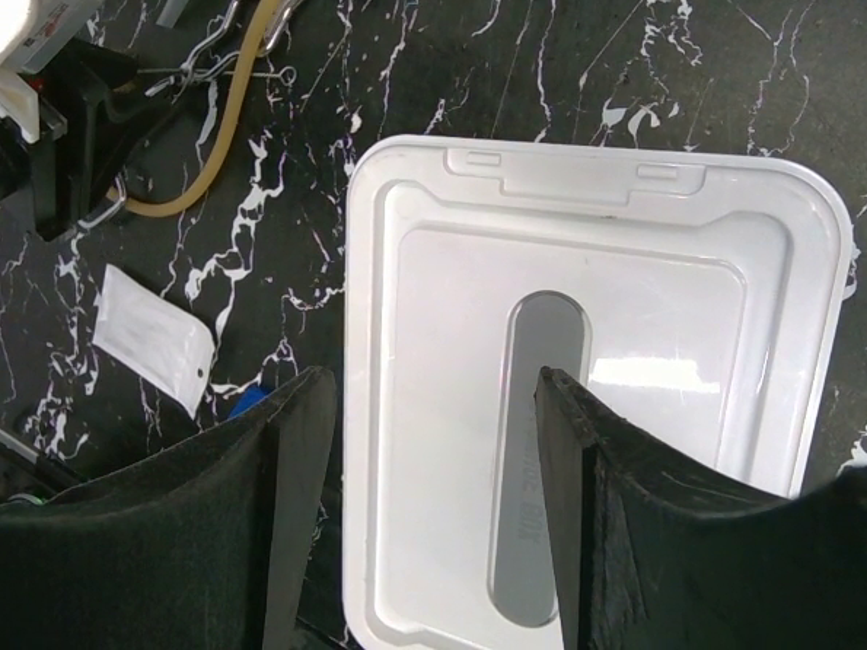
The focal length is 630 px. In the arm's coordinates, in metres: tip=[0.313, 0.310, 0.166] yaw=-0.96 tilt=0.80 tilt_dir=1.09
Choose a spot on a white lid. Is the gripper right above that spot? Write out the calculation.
White lid: pixel (720, 286)
Spot straight below the gripper: (576, 294)
Offset right in the image ≈ 0.057 m
Offset up in the image ≈ 0.006 m
Image right, in the arm's axes = (cos(yaw), sin(yaw)) = (cos(-0.96), sin(-0.96)) = (0.574, -0.819)
Image up, in the arm's axes = (-sin(yaw), cos(yaw)) = (0.819, 0.574)
Move = offset right × image right + offset up × image up = 0.057 × (0.574, -0.819) + 0.006 × (0.819, 0.574) = (0.038, -0.043) m
New position = tip + move = (0.313, 0.310) + (0.038, -0.043) = (0.351, 0.267) m
Length of the move = √(0.038² + (-0.043)²) = 0.057 m
Lined up (within 0.02 m)? 0.057 ≥ 0.02, so no
